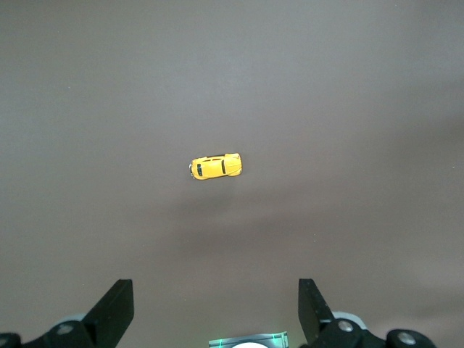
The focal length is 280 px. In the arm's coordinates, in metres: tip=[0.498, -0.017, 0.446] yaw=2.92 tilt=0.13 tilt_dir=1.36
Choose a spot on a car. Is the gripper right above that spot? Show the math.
Car: at (226, 164)
Where the gripper would land: (228, 163)
Offset right in the picture ≈ -0.005 m
Offset up in the picture ≈ -0.003 m
Picture right, in the arm's axes = (cos(yaw), sin(yaw)) = (cos(2.92), sin(2.92)) = (-0.976, 0.220)
Picture up, in the arm's axes = (-sin(yaw), cos(yaw)) = (-0.220, -0.976)
Move = offset right * picture right + offset up * picture up = -0.005 * (-0.976, 0.220) + (-0.003) * (-0.220, -0.976) = (0.006, 0.002) m
New position = tip + move = (0.498, -0.017) + (0.006, 0.002) = (0.504, -0.015) m
Distance to move = sqrt(0.006^2 + 0.002^2) = 0.006 m
Lined up (within 0.02 m)? 0.006 < 0.02, so yes
